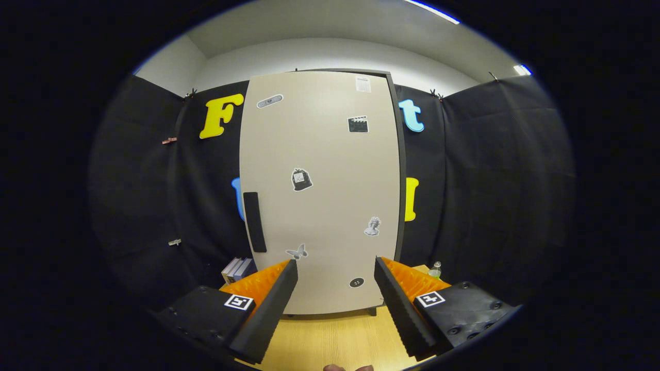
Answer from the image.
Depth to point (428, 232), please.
985 mm
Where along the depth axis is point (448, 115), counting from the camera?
870 mm
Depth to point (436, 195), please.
960 mm
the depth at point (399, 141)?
342 mm
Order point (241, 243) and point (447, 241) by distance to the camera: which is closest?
point (241, 243)
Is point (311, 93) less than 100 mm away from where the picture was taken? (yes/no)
no
